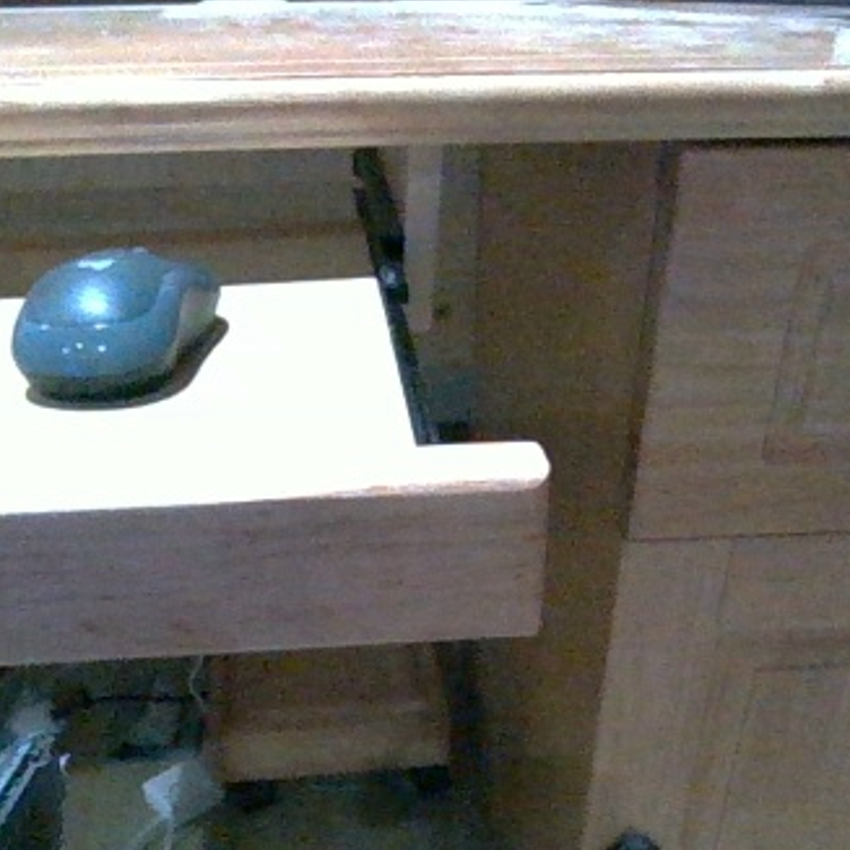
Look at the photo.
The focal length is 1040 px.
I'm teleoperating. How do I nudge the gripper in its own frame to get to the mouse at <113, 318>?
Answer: Move the gripper 9.6 cm to the left, 3.2 cm down and 24.5 cm forward.
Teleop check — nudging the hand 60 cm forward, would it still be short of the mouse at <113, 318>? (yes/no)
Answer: no
